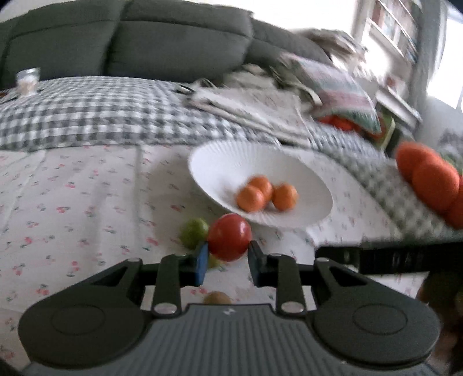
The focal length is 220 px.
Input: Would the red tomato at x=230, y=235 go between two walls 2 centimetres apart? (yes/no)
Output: No.
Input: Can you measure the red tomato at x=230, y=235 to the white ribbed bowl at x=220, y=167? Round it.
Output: Approximately 20 centimetres.
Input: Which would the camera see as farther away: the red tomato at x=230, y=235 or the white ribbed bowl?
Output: The white ribbed bowl.
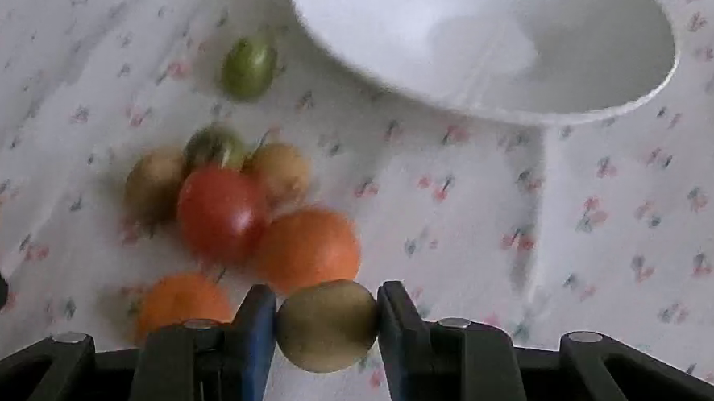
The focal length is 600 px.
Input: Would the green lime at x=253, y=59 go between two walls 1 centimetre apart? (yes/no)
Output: No.
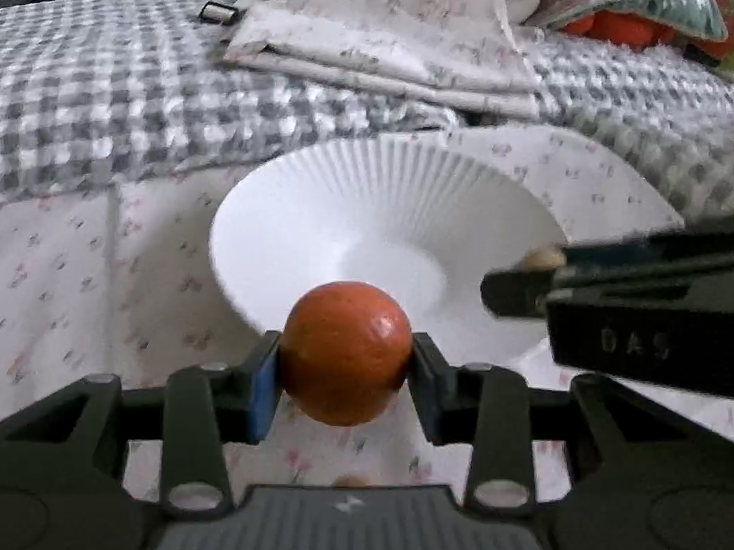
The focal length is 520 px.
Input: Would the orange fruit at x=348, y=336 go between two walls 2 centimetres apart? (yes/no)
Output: No.
